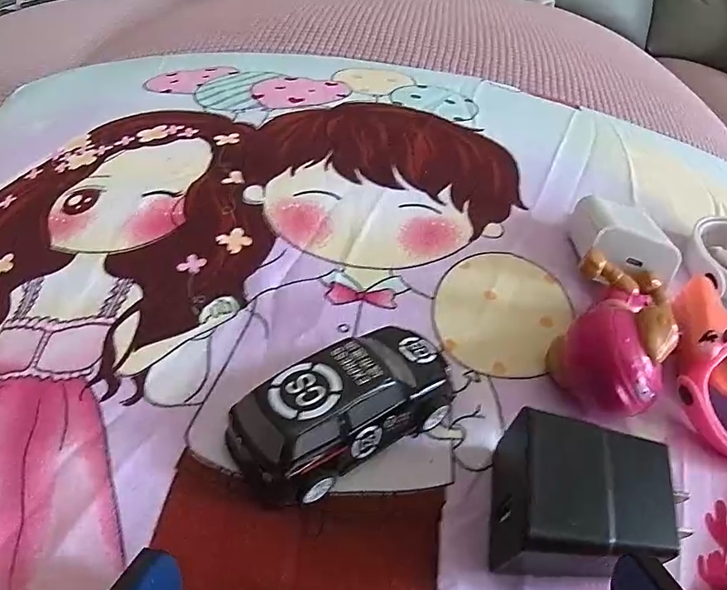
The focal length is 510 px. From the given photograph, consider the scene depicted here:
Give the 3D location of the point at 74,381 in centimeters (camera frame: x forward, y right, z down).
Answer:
(15.5, -10.1, 2.5)

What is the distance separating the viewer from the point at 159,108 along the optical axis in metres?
0.29

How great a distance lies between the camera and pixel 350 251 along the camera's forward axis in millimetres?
213

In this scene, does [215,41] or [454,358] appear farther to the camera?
[215,41]

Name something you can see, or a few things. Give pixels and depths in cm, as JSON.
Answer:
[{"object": "black toy car", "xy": [338, 413], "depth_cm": 13.0}, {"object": "black plug adapter", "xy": [582, 491], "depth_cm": 11.6}]

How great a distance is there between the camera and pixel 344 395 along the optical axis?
13.3 centimetres

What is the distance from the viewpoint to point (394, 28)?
480mm

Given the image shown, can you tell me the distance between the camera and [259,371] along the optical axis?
0.17m

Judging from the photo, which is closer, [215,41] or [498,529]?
[498,529]

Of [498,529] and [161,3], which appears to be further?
[161,3]

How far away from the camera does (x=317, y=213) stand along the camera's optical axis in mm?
225

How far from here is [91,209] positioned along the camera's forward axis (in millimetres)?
216

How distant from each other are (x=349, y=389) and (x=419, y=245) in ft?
0.33

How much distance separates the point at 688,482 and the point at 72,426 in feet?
0.71

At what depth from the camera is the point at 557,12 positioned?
676 millimetres

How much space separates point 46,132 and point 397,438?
0.29 meters

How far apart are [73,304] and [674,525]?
22.2 cm

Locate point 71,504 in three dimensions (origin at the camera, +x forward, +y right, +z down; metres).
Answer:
(0.124, -0.088, 0.057)
